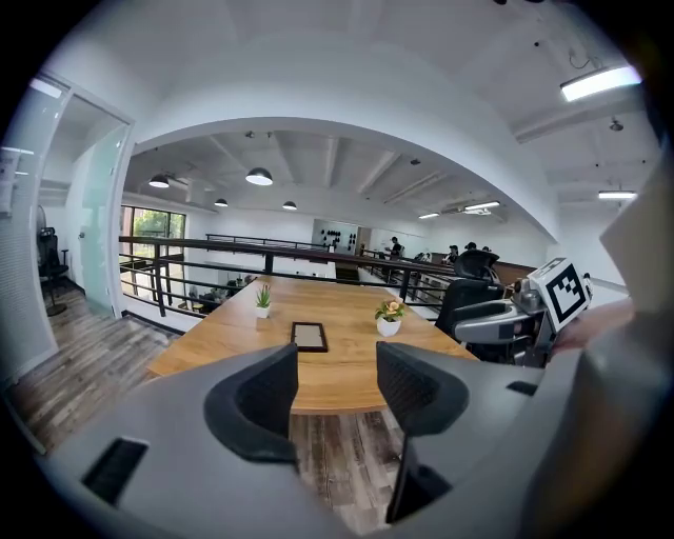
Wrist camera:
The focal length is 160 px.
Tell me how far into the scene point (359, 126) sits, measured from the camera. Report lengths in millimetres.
1125

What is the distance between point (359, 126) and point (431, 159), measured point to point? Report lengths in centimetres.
85.1

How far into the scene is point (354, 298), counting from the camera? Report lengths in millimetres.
948

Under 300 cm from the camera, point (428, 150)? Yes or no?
yes

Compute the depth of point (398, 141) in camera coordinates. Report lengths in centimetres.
123.3

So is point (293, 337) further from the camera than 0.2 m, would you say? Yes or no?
yes

